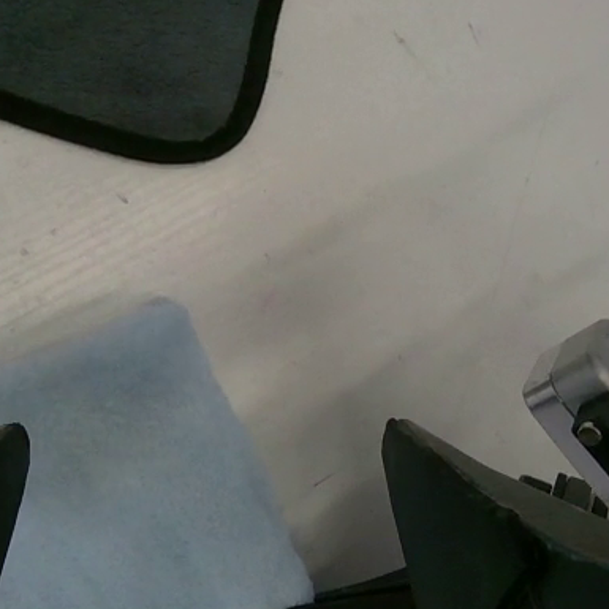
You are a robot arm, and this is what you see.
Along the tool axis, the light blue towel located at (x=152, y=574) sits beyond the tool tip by 11 millimetres.
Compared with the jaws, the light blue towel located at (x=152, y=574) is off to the left.
